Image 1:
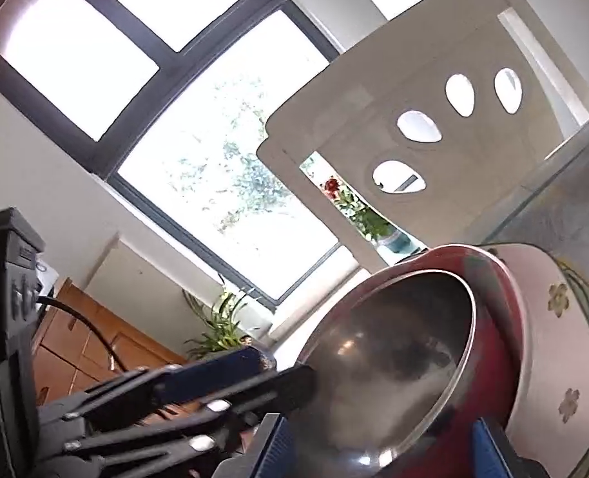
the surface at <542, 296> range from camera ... 6.6 in
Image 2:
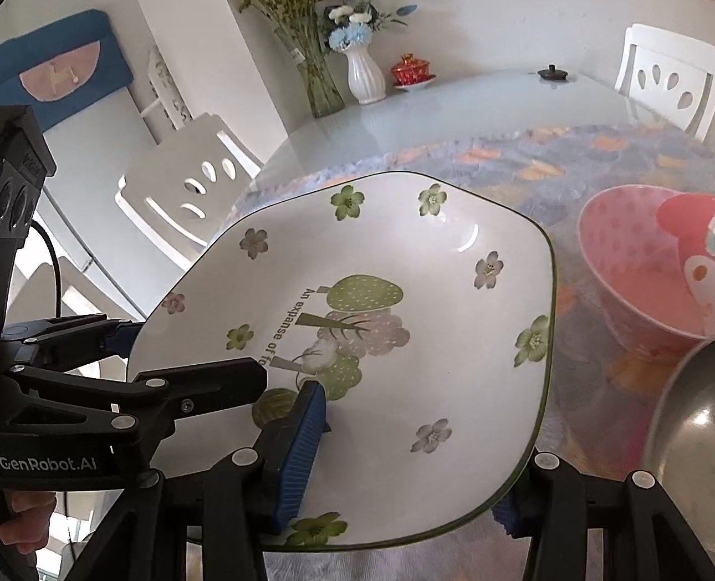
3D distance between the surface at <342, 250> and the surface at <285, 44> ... 32.0 in
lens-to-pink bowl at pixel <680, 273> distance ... 6.4 in
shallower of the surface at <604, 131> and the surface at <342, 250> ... The surface at <342, 250>
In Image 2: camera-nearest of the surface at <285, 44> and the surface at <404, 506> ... The surface at <404, 506>
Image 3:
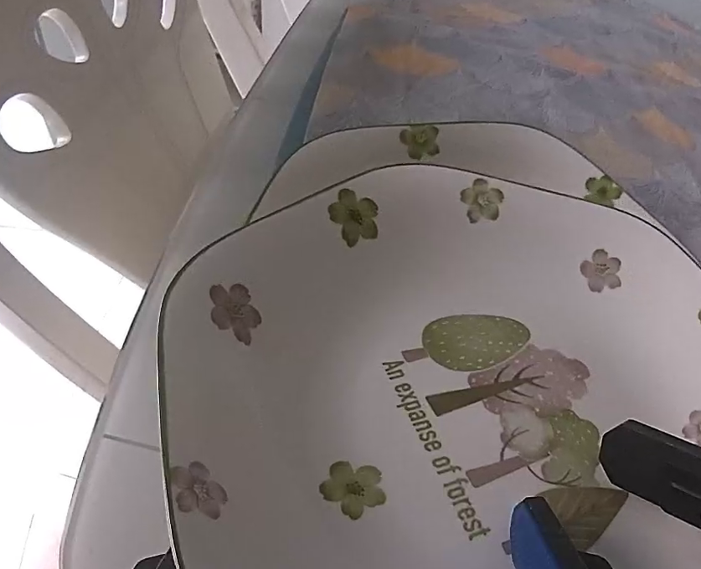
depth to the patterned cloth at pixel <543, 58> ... 13.8 in
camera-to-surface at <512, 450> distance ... 5.4 in
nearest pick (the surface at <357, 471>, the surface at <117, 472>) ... The surface at <357, 471>
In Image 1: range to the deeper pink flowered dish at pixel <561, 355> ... 5.5 in
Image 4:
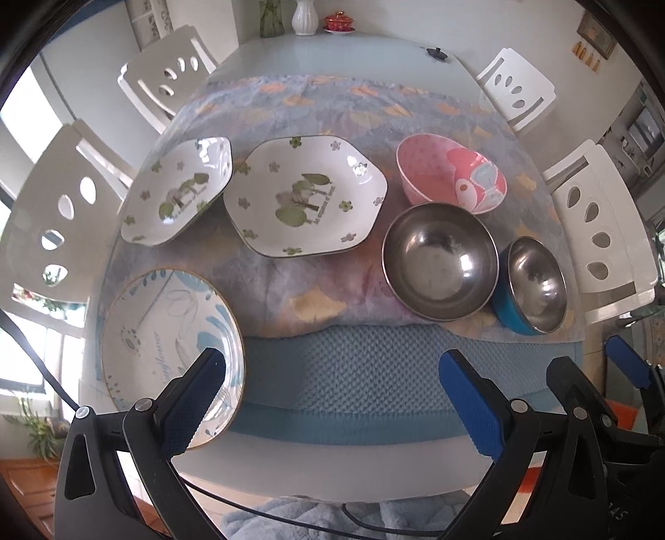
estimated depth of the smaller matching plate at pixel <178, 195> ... 12.2 in
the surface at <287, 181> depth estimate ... 12.6 in
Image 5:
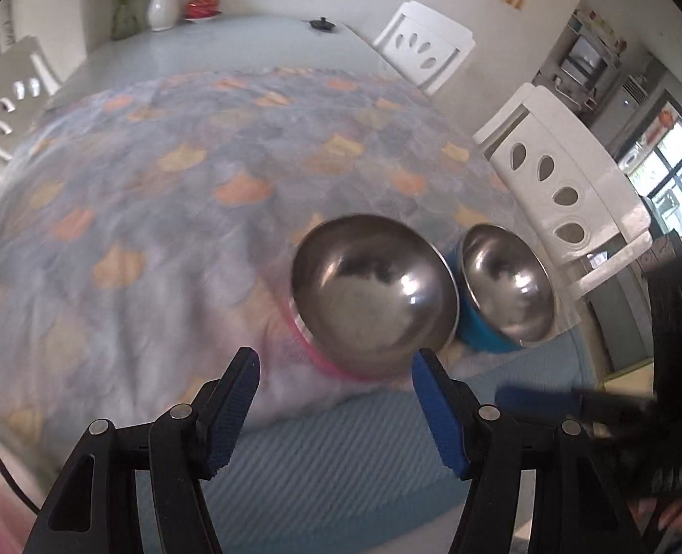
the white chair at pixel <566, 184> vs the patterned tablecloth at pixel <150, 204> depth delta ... 5.2 in
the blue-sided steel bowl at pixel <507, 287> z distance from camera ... 10.4 in
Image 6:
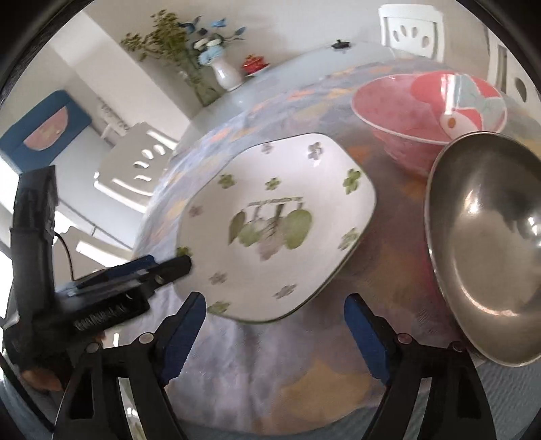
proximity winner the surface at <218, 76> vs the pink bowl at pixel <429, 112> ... The pink bowl at pixel <429, 112>
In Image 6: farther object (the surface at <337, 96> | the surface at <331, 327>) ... The surface at <337, 96>
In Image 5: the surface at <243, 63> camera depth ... 16.9 in
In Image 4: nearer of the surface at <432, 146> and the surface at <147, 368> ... The surface at <147, 368>
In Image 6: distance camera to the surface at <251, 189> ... 8.7 in
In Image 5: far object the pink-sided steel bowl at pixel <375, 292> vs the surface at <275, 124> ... The surface at <275, 124>
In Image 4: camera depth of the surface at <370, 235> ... 11.7 in
